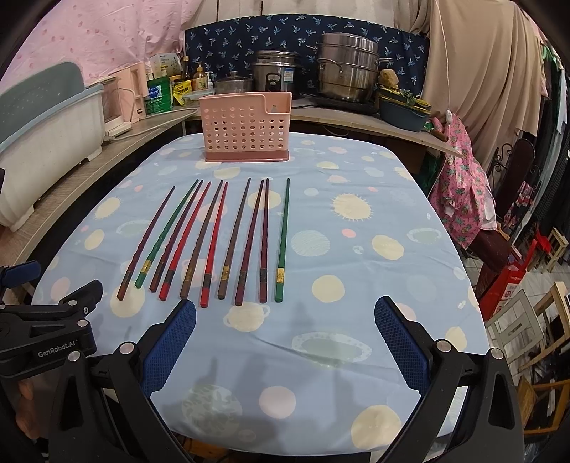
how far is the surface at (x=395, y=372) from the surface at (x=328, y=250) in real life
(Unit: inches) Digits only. 6.4
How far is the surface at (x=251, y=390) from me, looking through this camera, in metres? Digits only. 0.151
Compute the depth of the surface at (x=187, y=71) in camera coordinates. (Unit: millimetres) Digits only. 875
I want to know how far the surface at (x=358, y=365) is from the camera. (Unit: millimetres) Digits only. 167
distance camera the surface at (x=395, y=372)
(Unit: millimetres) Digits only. 159
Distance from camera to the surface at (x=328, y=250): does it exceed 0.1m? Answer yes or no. yes
